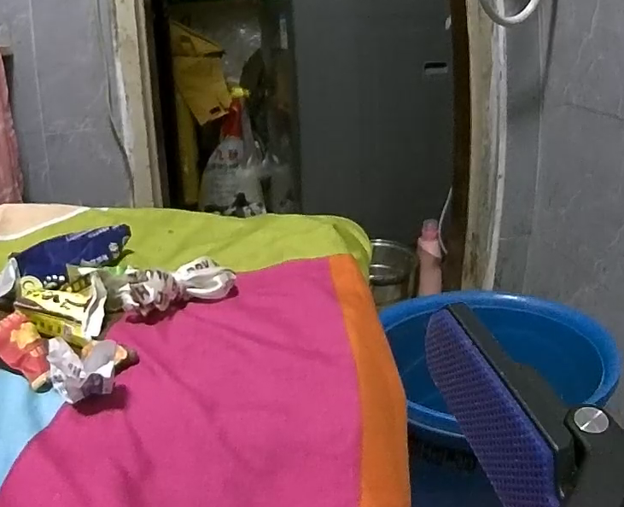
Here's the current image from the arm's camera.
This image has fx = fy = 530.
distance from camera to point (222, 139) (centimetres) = 186
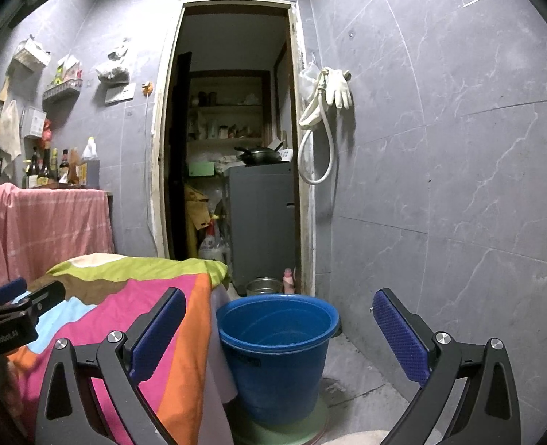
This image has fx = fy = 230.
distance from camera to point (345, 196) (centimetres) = 94
